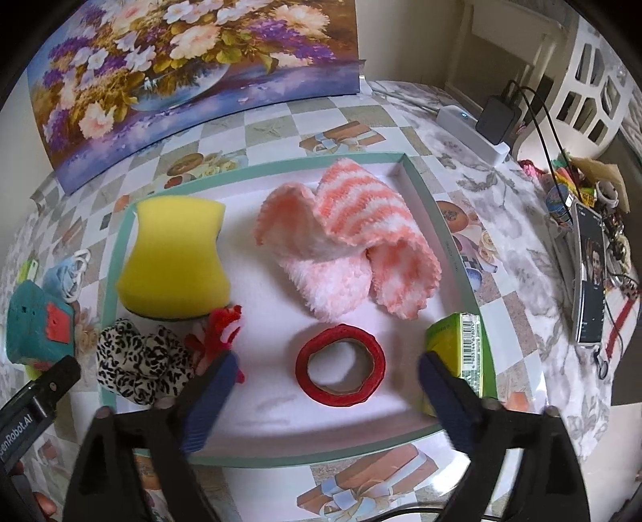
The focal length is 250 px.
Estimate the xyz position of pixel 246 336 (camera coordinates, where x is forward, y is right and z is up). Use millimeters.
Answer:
(169, -57, -39)

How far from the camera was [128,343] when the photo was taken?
0.124m

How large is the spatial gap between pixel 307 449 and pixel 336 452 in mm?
25

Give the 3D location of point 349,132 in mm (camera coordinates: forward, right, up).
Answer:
(262, 30, 184)

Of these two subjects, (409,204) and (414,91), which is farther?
(414,91)

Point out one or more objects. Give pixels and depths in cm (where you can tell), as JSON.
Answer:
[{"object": "flower painting", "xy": [193, 60]}, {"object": "power strip", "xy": [470, 131], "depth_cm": 24.8}, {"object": "phone", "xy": [590, 277]}, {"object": "red fuzzy twist", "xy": [219, 333], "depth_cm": 14.6}, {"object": "red tape roll", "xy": [341, 366], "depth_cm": 16.2}, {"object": "pink-and-white striped fluffy cloth", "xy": [349, 237], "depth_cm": 8.4}]

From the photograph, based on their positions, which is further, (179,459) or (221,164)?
(221,164)

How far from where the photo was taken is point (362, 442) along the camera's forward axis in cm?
14.0

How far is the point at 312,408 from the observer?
0.151 metres

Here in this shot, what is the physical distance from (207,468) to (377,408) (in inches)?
5.37

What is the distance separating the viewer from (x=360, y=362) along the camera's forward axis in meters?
0.163

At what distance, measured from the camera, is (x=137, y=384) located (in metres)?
0.117

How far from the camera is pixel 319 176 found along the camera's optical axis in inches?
8.68

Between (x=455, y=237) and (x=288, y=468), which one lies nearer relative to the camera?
(x=288, y=468)

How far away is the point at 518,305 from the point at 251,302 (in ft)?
0.777

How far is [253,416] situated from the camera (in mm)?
147

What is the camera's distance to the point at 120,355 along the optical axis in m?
0.117

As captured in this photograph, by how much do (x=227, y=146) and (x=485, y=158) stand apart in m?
0.342
